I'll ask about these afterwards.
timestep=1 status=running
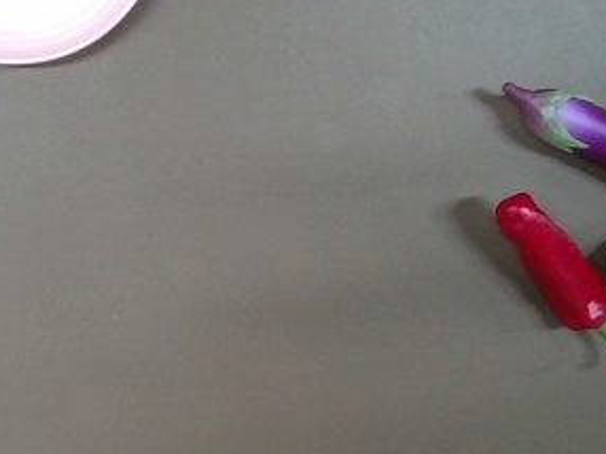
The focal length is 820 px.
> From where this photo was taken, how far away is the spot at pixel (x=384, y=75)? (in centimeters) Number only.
61.3
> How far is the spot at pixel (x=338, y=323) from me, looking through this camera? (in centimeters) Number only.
63.4
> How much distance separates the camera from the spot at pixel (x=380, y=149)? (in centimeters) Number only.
62.1
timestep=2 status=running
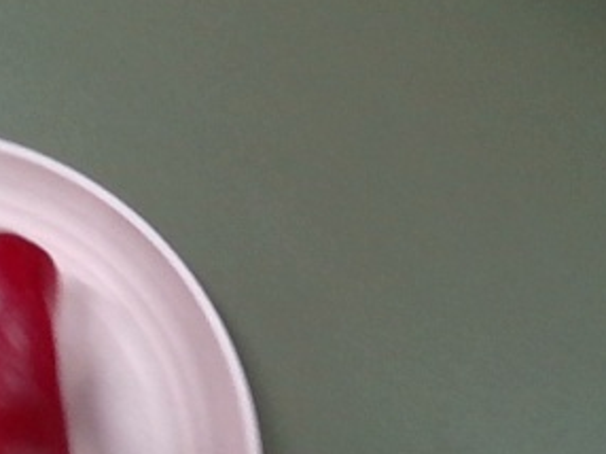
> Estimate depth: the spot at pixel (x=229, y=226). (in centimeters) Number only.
25.8
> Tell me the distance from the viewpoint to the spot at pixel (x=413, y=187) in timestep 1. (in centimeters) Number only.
63.2
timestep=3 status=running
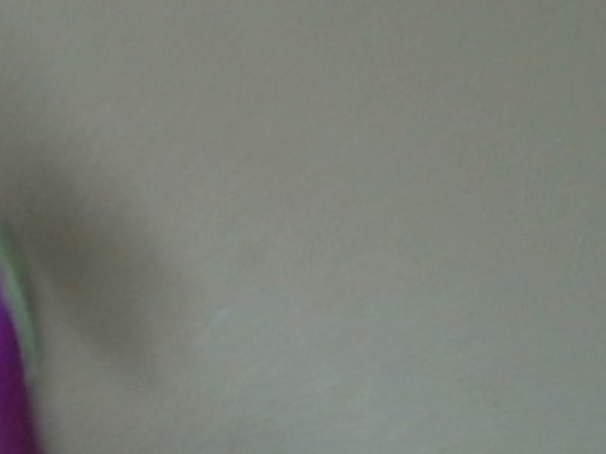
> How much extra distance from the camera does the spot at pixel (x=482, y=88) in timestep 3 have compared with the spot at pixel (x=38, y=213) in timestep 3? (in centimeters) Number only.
3.4
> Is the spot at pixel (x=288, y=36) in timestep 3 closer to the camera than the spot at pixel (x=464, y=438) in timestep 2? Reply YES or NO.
YES
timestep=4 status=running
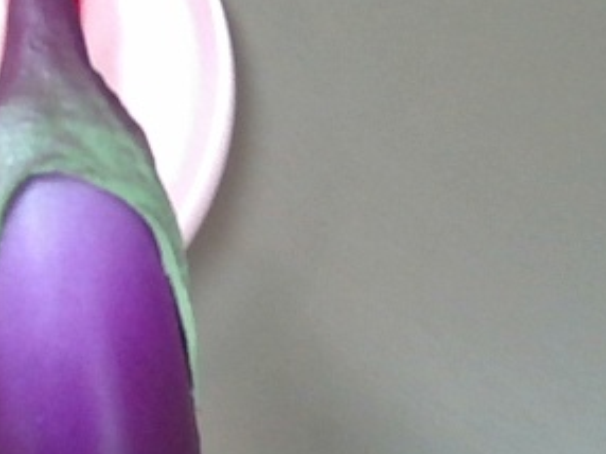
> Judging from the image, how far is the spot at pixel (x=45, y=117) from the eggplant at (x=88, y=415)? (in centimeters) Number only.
4.5
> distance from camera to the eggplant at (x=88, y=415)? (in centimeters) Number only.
11.5
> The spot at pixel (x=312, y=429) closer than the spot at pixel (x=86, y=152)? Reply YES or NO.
NO
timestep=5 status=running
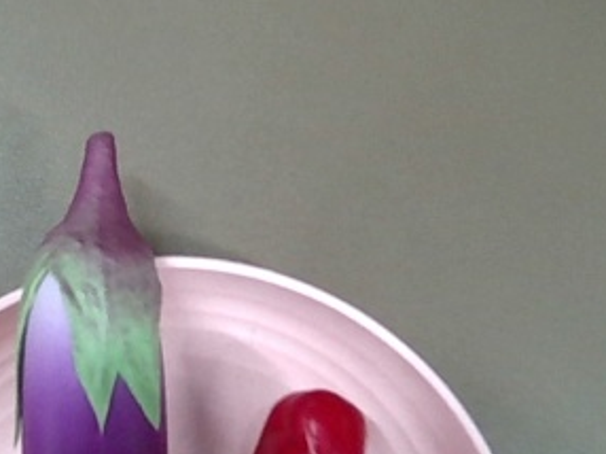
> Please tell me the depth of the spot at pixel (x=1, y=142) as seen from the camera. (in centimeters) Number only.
24.2
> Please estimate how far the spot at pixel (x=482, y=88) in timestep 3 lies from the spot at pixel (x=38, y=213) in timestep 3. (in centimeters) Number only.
12.6
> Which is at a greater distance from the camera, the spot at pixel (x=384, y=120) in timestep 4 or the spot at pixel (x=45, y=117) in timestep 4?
spot at pixel (x=384, y=120) in timestep 4
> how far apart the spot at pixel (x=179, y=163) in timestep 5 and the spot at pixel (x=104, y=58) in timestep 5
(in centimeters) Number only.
4.0
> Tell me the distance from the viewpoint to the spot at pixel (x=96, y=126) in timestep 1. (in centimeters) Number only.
56.7
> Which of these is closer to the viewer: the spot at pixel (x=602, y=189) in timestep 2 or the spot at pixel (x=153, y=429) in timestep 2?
spot at pixel (x=153, y=429) in timestep 2
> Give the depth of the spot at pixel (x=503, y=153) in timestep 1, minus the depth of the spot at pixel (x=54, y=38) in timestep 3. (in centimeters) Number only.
44.1
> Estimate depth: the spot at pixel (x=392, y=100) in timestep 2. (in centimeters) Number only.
27.6
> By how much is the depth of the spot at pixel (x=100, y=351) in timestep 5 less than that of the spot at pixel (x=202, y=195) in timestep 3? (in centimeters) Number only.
3.9
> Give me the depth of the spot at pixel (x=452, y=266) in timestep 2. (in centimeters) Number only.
27.0
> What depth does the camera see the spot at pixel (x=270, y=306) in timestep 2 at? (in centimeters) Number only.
25.6
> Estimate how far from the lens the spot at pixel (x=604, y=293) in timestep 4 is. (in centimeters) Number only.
32.0
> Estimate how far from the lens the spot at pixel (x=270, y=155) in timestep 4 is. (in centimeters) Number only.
31.4
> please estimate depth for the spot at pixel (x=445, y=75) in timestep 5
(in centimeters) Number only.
27.0
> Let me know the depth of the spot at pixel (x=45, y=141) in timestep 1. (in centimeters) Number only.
55.9
